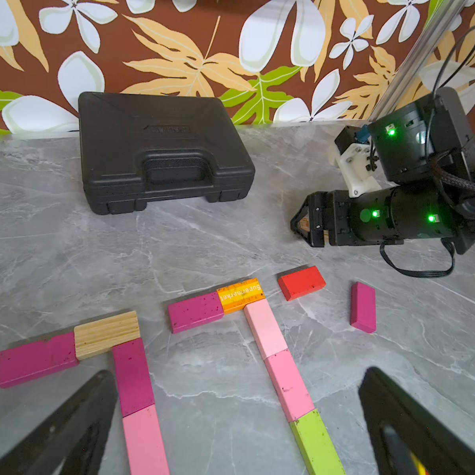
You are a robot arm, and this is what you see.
The side-to-side move that centers the gripper on the red block near (301, 282) is 0.087m right.
Measured along the approach axis, the fingertips are short of the magenta block near (34, 360) by 0.107m.
With respect to the gripper tips, the lateral displacement of the wooden block near (108, 332) is 0.131m left.
The left/right displacement of the magenta block near (34, 360) relative to the tool tip is 0.186m left.
The separation between the fingertips and the green block near (311, 436) measures 0.228m.
Projected onto the approach axis, the distance from the fingertips to the wooden block near (108, 332) comes to 0.139m.
